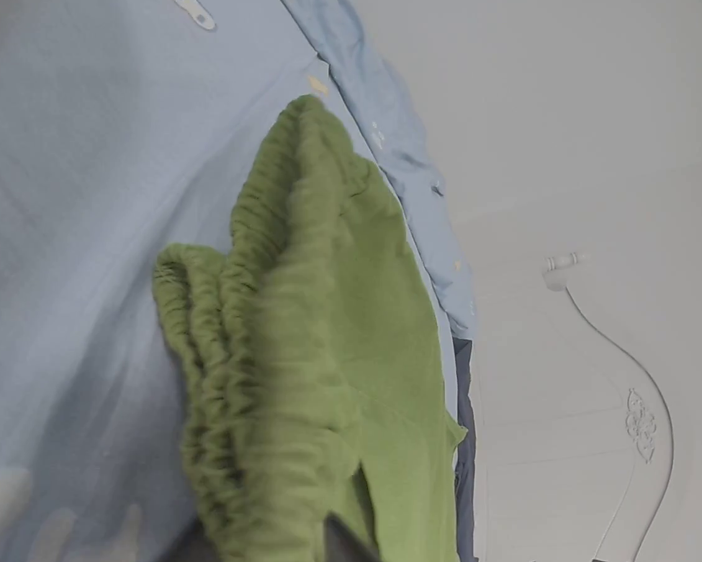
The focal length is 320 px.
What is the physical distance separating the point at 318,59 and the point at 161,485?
0.47 m

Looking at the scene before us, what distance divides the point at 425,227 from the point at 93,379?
0.61 m

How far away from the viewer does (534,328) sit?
3.812 ft

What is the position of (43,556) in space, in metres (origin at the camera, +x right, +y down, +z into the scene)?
(-0.056, 0.051, 0.028)

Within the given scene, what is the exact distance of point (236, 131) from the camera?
144 mm

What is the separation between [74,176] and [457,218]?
6.324 feet

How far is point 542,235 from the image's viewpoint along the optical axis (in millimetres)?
1476

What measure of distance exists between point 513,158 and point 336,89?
1.45 m

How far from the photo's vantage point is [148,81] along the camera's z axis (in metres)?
0.10

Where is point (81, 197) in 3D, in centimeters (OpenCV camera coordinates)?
(-6.6, -2.5, 6.3)

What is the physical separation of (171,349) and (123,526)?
0.05 m

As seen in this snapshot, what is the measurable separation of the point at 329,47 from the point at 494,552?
1195 mm

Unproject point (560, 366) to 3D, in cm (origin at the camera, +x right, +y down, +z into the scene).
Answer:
(72.8, 25.7, 101.9)

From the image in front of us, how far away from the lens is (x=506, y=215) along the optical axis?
169.3 cm

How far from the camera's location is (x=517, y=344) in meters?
1.15

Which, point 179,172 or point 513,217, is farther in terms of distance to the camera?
point 513,217

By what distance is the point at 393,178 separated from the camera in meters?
0.53

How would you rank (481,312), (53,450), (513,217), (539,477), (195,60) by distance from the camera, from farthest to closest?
1. (513,217)
2. (481,312)
3. (539,477)
4. (195,60)
5. (53,450)

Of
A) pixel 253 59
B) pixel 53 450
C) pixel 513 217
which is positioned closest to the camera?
pixel 53 450

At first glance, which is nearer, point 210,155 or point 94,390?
point 94,390

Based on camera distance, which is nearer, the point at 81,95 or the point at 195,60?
the point at 81,95

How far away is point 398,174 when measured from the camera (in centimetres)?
53.1

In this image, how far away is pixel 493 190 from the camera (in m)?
1.70
